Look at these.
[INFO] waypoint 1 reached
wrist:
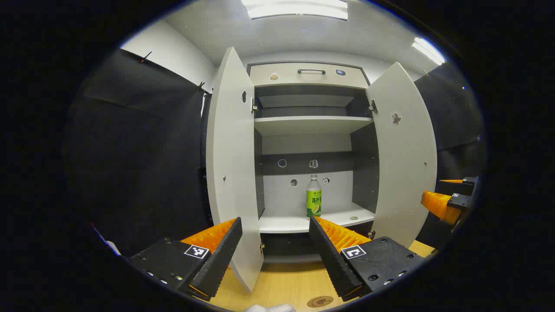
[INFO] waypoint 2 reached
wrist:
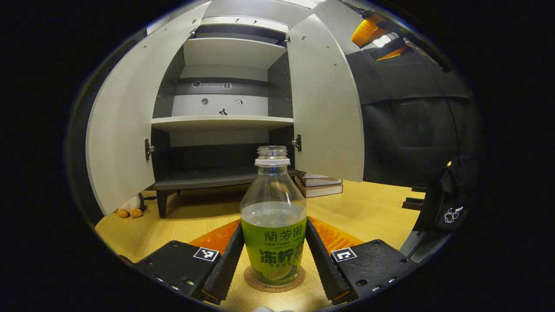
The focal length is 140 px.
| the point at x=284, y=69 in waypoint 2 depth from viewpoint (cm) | 50 |
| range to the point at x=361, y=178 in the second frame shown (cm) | 26 |
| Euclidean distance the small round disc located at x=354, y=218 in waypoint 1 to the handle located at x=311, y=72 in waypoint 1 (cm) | 68 |
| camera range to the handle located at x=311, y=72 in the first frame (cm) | 44 |
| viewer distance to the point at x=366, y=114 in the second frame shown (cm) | 93 |
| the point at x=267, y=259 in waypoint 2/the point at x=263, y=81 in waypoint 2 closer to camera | point at x=267, y=259 in waypoint 2 |
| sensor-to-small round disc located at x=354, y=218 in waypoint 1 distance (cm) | 44 |
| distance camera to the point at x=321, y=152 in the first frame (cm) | 69 |
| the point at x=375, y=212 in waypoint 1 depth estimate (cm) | 42 |
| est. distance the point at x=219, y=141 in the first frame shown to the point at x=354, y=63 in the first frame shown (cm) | 230 |
